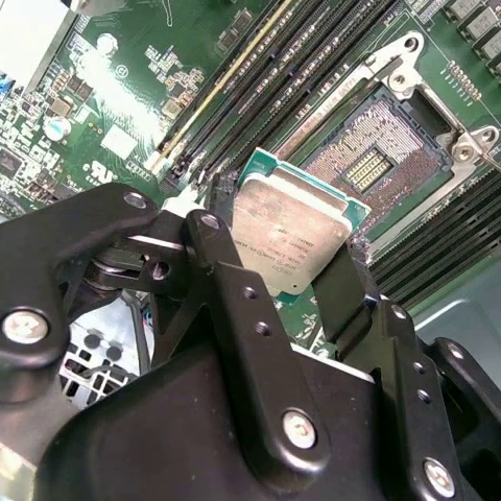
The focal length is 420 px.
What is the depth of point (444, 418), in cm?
8.4
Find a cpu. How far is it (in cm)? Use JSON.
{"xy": [291, 223], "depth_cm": 14.5}
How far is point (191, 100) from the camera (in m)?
0.180
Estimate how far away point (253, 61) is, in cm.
16.9
